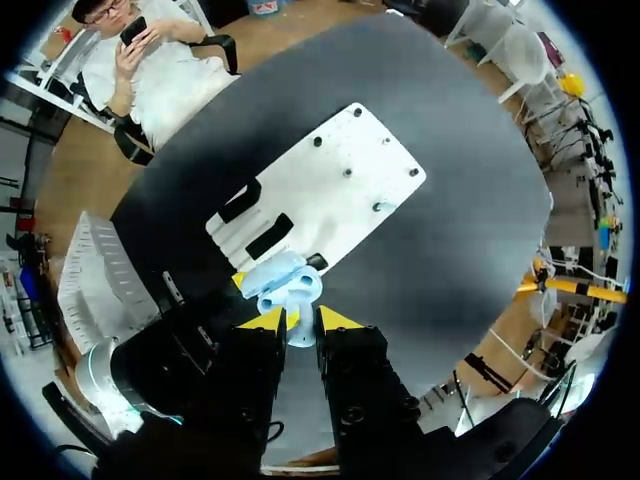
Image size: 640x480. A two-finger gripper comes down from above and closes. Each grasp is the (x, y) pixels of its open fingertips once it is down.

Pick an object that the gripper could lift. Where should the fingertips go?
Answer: [[261, 225], [282, 250]]

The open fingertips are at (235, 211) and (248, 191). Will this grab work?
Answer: No

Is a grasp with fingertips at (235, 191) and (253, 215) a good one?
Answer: Yes

